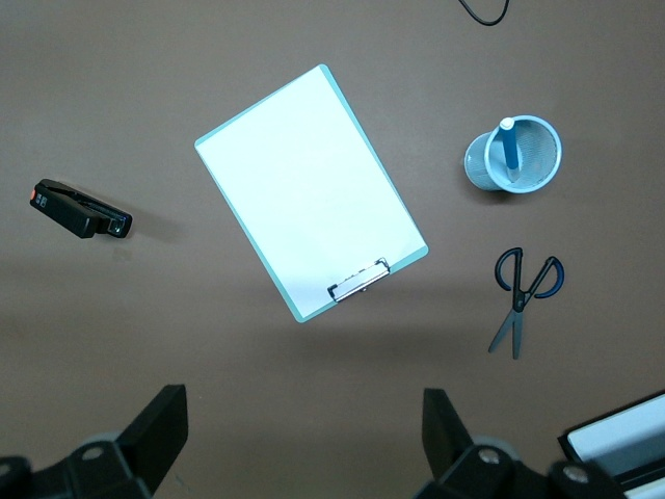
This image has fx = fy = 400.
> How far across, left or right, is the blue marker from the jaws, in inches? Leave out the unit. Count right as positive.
8.8
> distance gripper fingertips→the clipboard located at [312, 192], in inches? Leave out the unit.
17.4
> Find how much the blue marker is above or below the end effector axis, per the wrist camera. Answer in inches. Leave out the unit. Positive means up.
5.9
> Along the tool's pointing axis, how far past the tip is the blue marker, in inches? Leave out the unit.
13.3
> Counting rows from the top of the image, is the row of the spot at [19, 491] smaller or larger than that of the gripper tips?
larger
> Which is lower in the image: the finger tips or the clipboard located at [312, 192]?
the finger tips
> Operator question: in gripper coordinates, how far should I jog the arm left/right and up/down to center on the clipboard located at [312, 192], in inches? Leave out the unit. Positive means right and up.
-0.7, 3.7
